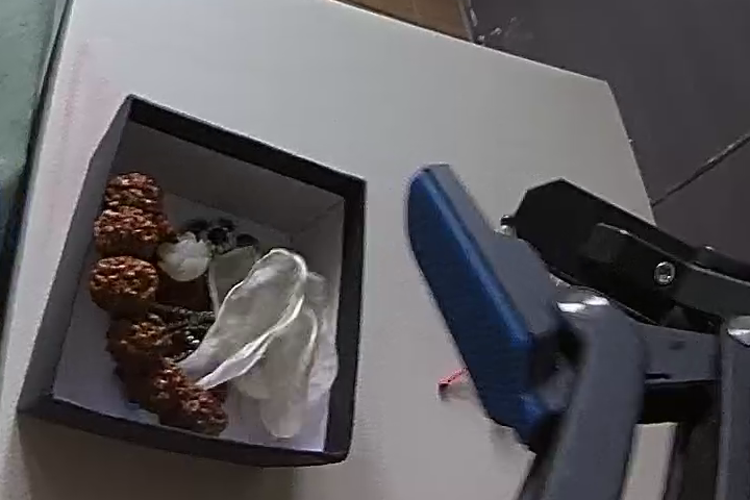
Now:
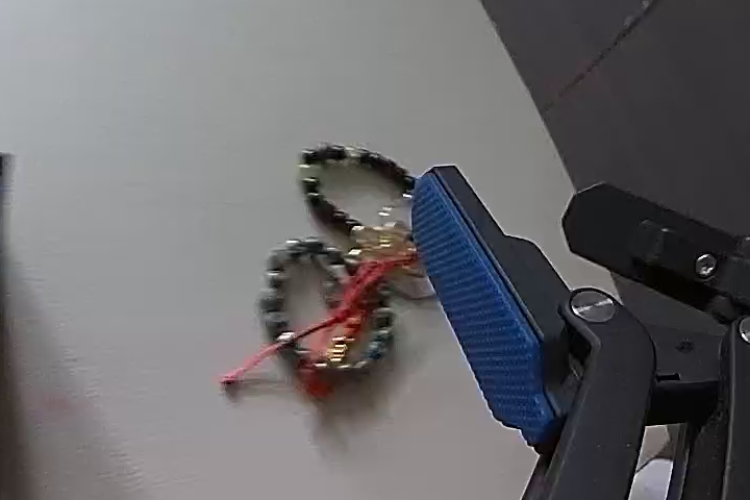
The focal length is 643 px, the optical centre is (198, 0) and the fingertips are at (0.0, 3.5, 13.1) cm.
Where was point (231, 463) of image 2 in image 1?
[437, 450]
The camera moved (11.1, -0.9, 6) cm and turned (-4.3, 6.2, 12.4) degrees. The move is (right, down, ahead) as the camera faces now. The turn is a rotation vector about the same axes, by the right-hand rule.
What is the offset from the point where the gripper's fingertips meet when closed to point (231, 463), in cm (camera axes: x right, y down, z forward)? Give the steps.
In image 1: (437, 450)
Lens distortion: too large to triangulate
Depth by eye ≈ 19.1 cm
Right of the camera ≈ 1.2 cm
Down from the camera ≈ 17.0 cm
From the fingertips = (right, down, depth) − fingertips = (1.2, 17.0, 19.1) − (0.0, 3.5, 13.1) = (1.2, 13.5, 6.0) cm
If I closed now, would that point be between the fingertips? no
